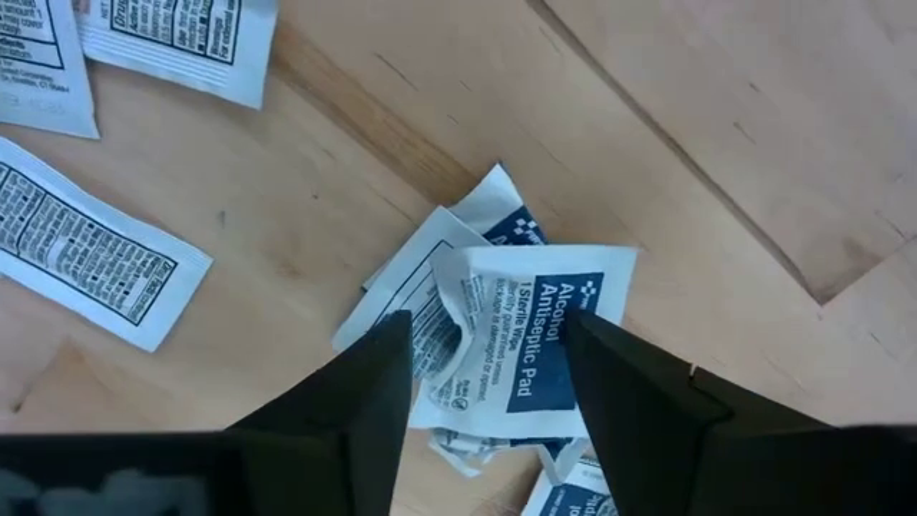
Euclidean distance to the crumpled alcohol pad packet @ <487, 310> from fingertips:
1 cm
